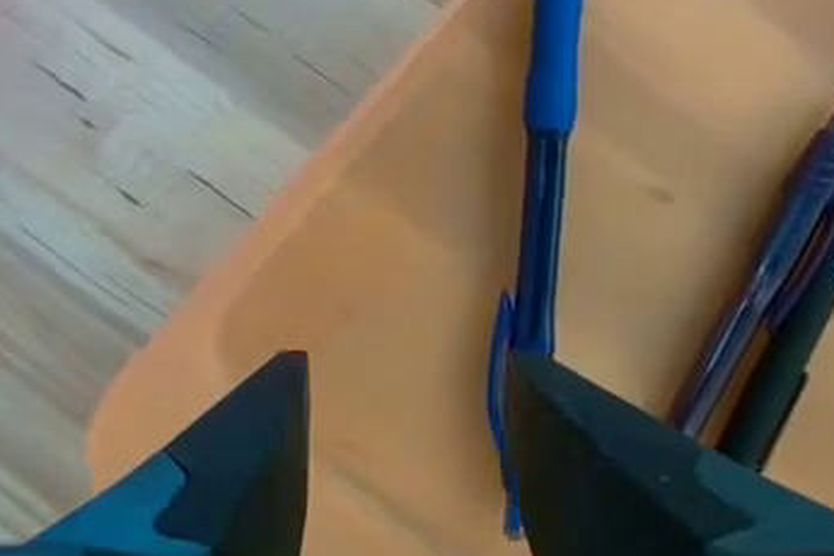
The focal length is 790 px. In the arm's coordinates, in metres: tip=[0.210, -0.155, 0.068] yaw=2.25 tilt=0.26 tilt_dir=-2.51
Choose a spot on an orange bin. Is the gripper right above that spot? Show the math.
Orange bin: pixel (351, 271)
Where the gripper would land: (382, 291)
Error right in the picture ≈ -0.008 m
Error up in the picture ≈ 0.005 m
Picture right, in the arm's axes = (cos(yaw), sin(yaw)) = (cos(2.25), sin(2.25)) = (-0.628, 0.778)
Picture up, in the arm's axes = (-sin(yaw), cos(yaw)) = (-0.778, -0.628)
Move = error right · picture right + error up · picture up = -0.008 · (-0.628, 0.778) + 0.005 · (-0.778, -0.628) = (0.001, -0.009) m
Target = tip + move = (0.210, -0.155) + (0.001, -0.009) = (0.211, -0.164) m
Distance to move = √(0.001² + (-0.009)²) = 0.009 m
Lined up (within 0.02 m)? 0.009 < 0.02, so yes
